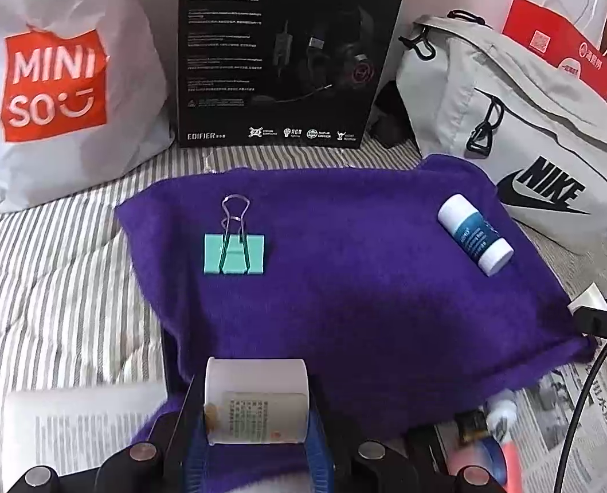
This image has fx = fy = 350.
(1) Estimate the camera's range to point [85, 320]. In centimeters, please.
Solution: 19.9 centimeters
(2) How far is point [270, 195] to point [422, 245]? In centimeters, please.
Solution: 14.0 centimeters
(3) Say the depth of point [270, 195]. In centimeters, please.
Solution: 28.2 centimeters
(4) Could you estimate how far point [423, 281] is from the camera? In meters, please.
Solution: 0.273 meters
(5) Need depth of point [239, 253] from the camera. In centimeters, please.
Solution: 23.9 centimeters
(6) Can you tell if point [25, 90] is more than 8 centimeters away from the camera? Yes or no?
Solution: yes
